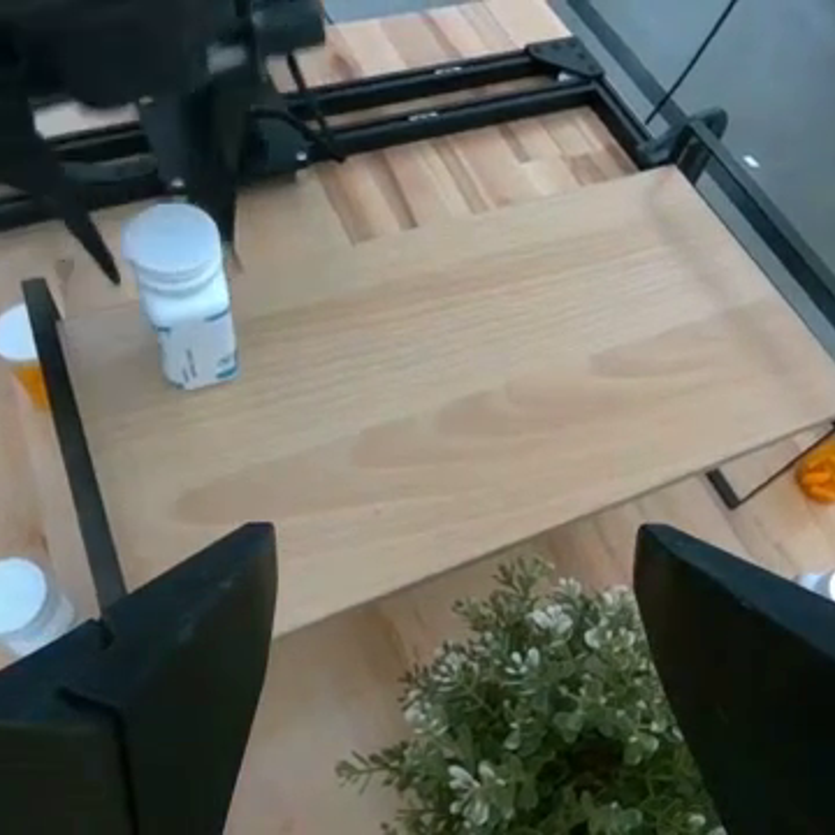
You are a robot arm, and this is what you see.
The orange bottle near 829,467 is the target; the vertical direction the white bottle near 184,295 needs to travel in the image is down.
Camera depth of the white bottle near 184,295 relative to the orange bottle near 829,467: closer.
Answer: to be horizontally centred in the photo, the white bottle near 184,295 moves right.
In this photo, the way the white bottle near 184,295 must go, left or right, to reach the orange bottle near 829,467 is right.
